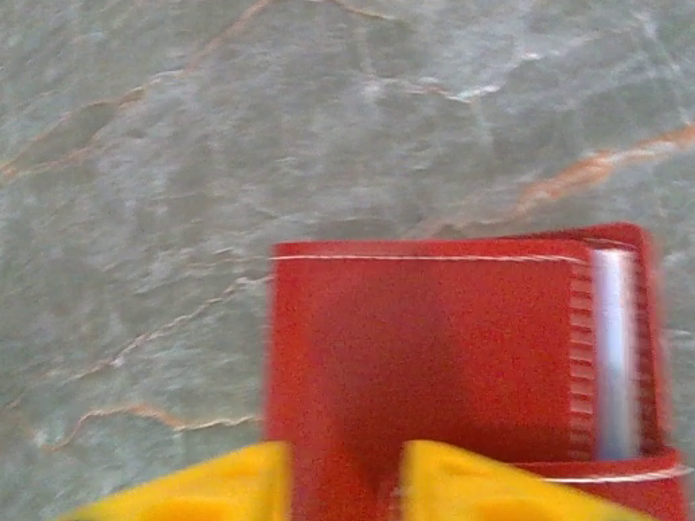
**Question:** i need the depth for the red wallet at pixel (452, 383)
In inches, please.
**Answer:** 3.6

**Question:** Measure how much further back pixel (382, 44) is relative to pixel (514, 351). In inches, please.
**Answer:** 1.9

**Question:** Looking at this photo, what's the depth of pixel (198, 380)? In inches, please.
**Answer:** 5.7

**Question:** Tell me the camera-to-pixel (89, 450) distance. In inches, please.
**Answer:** 6.2

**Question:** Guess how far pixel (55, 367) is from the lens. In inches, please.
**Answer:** 6.6

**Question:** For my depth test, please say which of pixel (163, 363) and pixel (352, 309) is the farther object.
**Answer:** pixel (163, 363)

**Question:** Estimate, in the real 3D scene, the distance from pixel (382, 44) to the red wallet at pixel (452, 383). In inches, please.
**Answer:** 3.6

